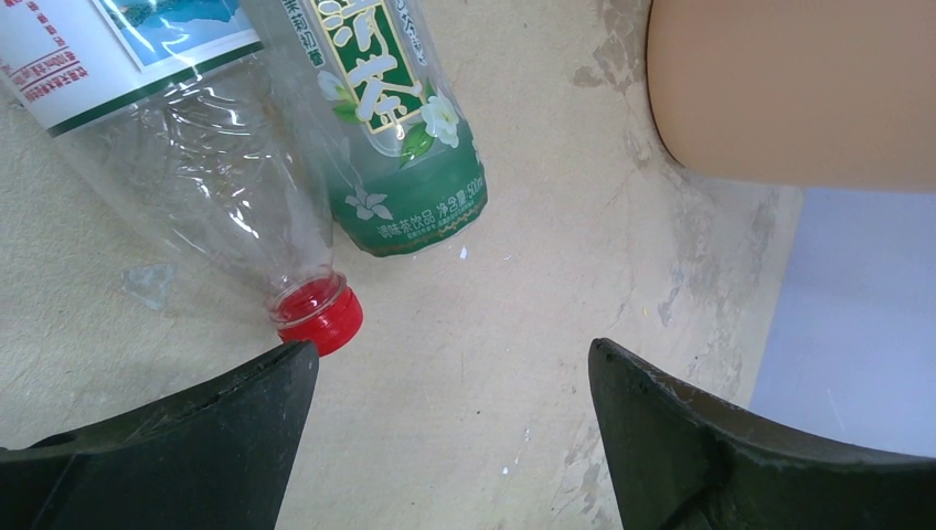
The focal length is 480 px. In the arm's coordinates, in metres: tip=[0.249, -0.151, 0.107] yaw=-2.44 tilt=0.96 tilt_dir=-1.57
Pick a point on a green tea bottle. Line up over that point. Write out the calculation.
Green tea bottle: at (362, 91)
Going straight down, the gripper lands at: (364, 313)
Error right in the picture ≈ -0.007 m
Error up in the picture ≈ 0.080 m
Picture right, in the arm's axes = (cos(yaw), sin(yaw)) = (cos(-2.44), sin(-2.44)) = (-0.764, -0.645)
Picture up, in the arm's axes = (-sin(yaw), cos(yaw)) = (0.645, -0.764)
Move = error right × picture right + error up × picture up = -0.007 × (-0.764, -0.645) + 0.080 × (0.645, -0.764) = (0.057, -0.057) m
Goal = tip + move = (0.249, -0.151) + (0.057, -0.057) = (0.306, -0.208) m
Distance to move = √(0.057² + (-0.057)²) = 0.081 m
Lined up to begin with (within 0.02 m)? 0.081 ≥ 0.02, so no
